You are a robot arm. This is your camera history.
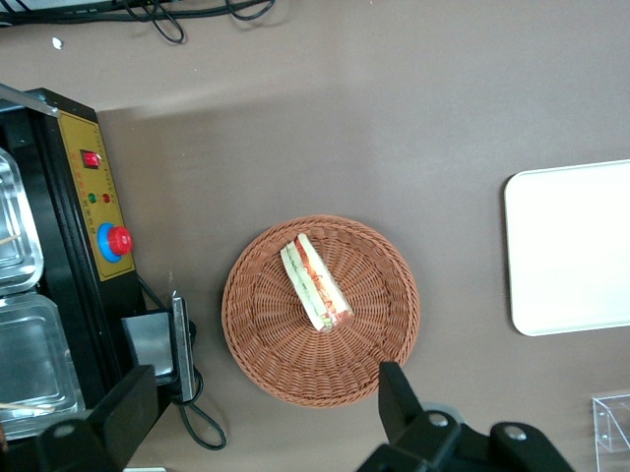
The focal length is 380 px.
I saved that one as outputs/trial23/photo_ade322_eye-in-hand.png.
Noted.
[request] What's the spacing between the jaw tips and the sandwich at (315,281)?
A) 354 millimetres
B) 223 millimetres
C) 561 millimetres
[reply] A
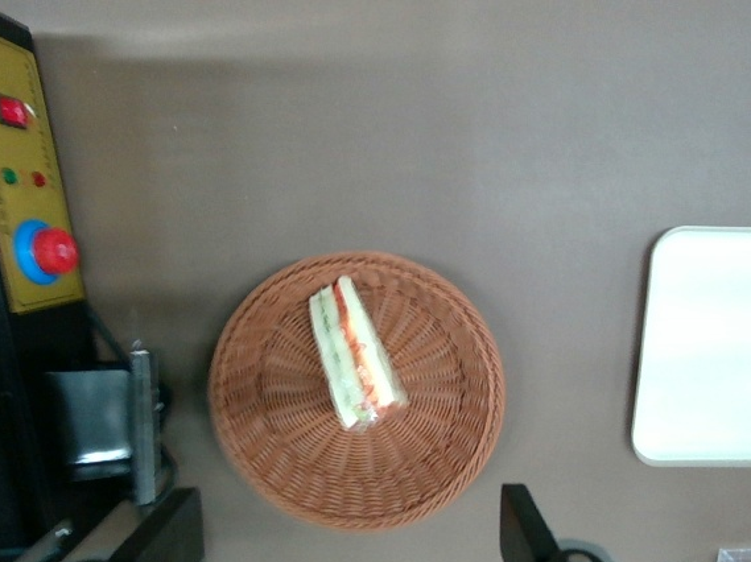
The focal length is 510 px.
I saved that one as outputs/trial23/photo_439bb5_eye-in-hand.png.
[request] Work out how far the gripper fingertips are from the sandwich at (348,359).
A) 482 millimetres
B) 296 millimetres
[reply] B
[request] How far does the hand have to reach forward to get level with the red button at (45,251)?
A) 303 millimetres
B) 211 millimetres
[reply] A
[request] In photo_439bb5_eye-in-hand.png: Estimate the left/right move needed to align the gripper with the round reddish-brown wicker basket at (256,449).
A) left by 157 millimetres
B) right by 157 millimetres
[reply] A
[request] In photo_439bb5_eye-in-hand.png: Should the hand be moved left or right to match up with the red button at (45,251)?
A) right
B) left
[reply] B
